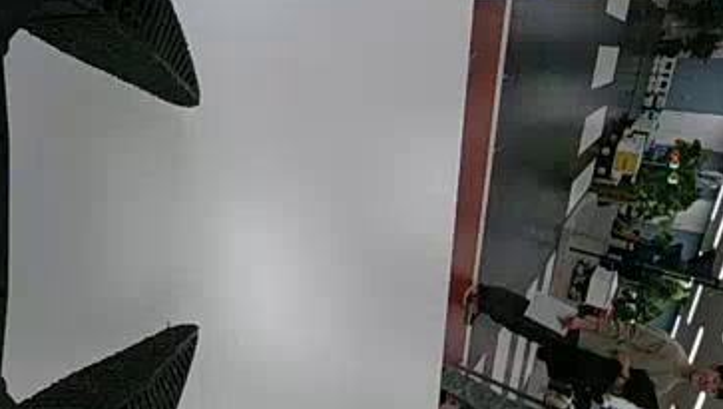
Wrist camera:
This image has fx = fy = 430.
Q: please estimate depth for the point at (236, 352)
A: Approximately 325 millimeters.
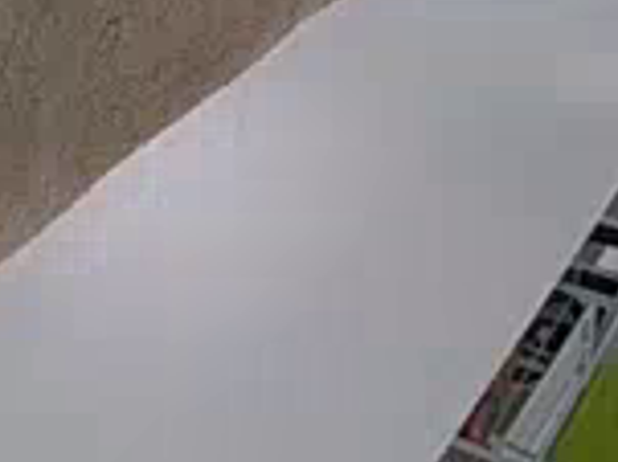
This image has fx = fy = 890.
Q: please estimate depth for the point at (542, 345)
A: Approximately 2487 millimeters.
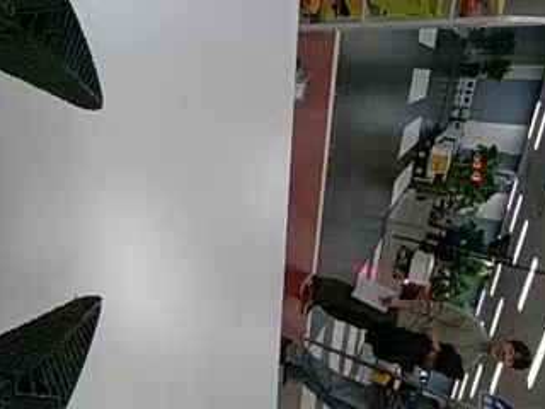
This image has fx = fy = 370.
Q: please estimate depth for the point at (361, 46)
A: Approximately 3451 millimeters.
